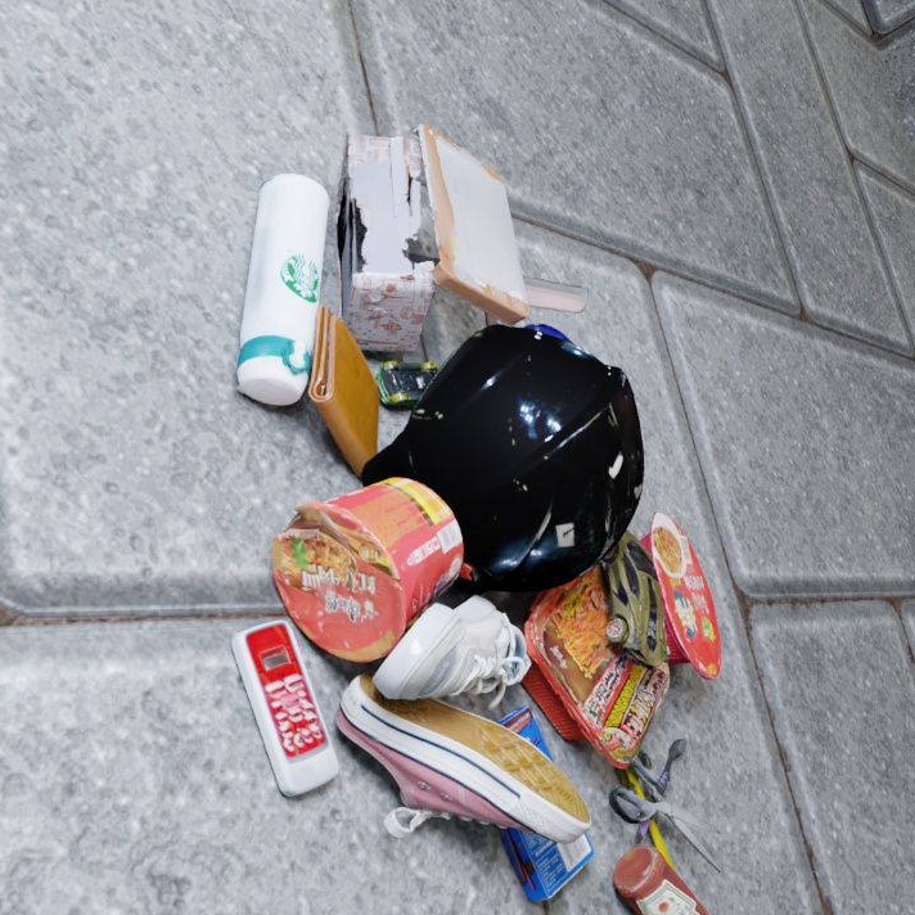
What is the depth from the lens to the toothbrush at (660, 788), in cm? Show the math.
Edges: (683, 737), (652, 838)
True size parallel to the image plane ≈ 11.2 cm
Apparent size = √((683 - 652)² + (838 - 737)²) = 106 px
Focal length ≈ 1180 px
Distance = focal length × true size / apparent size = 1180 × 11.2 / 106 = 124.7 cm
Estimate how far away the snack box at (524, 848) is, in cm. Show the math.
Edges: (499, 721), (569, 881)
True size parallel to the image plane ≈ 16.3 cm
Apparent size = √((569 - 499)² + (881 - 721)²) = 175 px
Distance = focal length × true size / apparent size = 1180 × 16.3 / 175 = 109.9 cm
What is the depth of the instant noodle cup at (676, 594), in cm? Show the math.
Edges: (663, 513), (703, 677)
True size parallel to the image plane ≈ 19.0 cm
Apparent size = √((703 - 663)² + (677 - 513)²) = 169 px
Distance = focal length × true size / apparent size = 1180 × 19.0 / 169 = 132.7 cm
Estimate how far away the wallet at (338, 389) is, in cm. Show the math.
Edges: (321, 307), (361, 473)
True size parallel to the image plane ≈ 15.6 cm
Apparent size = √((361 - 321)² + (473 - 307)²) = 171 px
Distance = focal length × true size / apparent size = 1180 × 15.6 / 171 = 107.6 cm
